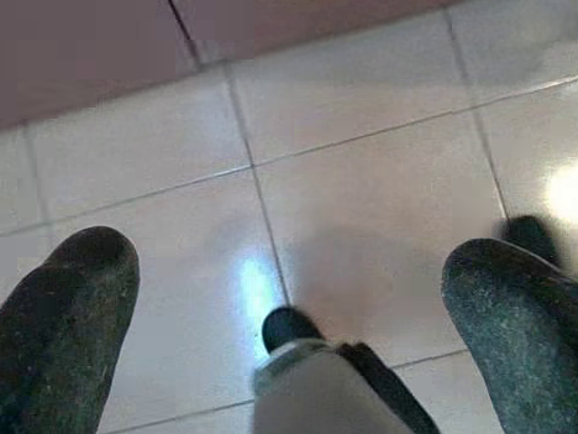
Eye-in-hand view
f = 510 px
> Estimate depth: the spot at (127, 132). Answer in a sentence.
The spot at (127, 132) has a depth from the camera of 647 millimetres.
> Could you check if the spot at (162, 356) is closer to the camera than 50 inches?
Yes
